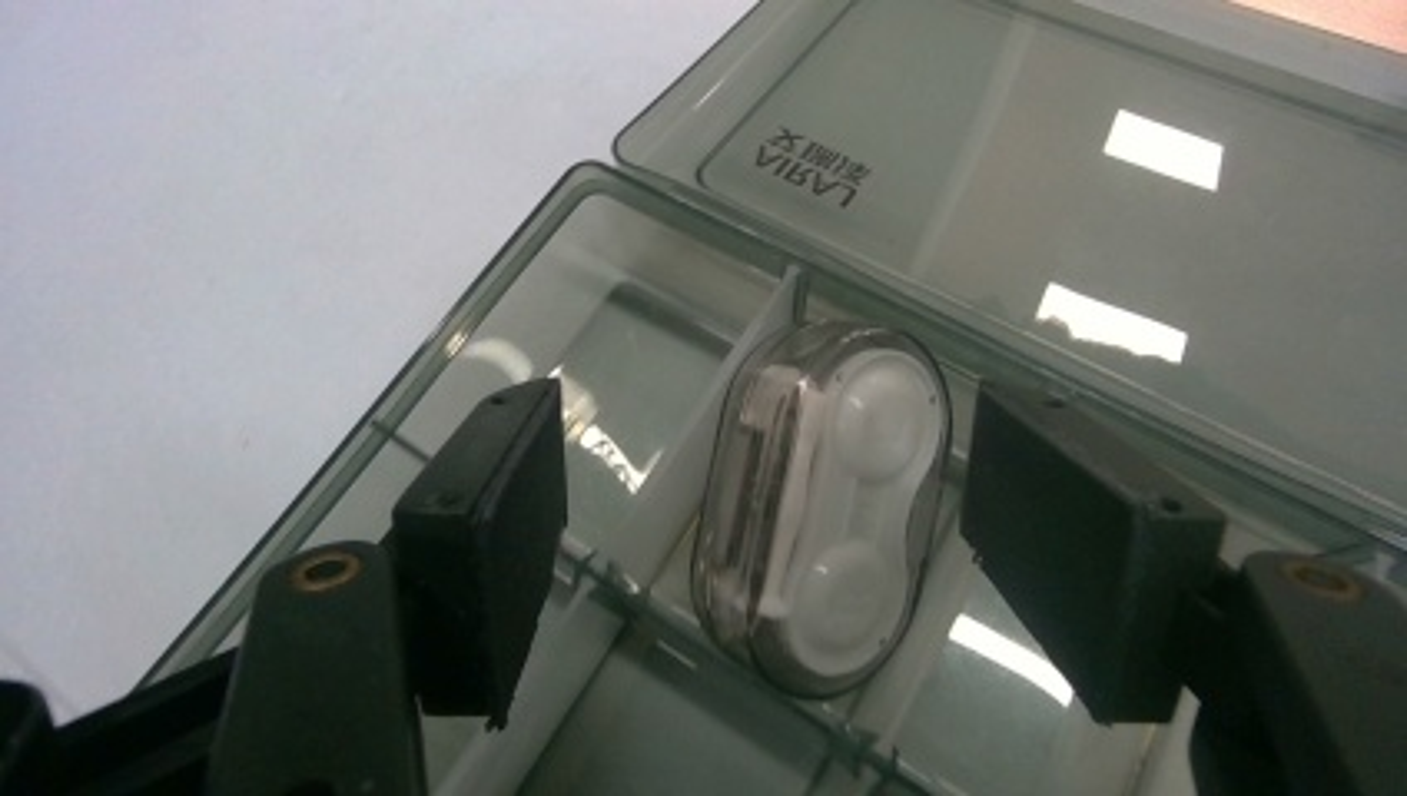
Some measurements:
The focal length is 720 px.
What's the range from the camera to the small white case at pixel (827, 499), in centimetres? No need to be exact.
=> 12 centimetres.
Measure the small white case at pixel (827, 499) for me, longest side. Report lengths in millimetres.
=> 60 millimetres.
